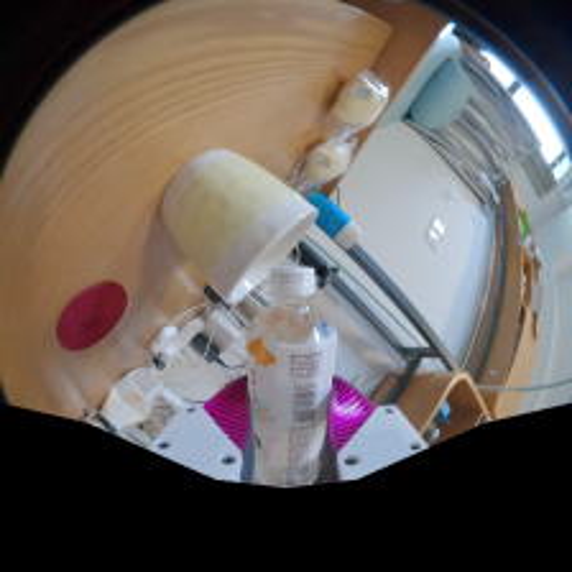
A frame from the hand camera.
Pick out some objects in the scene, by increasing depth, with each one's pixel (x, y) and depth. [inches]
1. white cup: [231, 218]; 4.4 in
2. plastic wrapped bun: [328, 159]; 9.3 in
3. white charging cable: [167, 343]; 12.7 in
4. blue and white tube: [330, 220]; 13.6 in

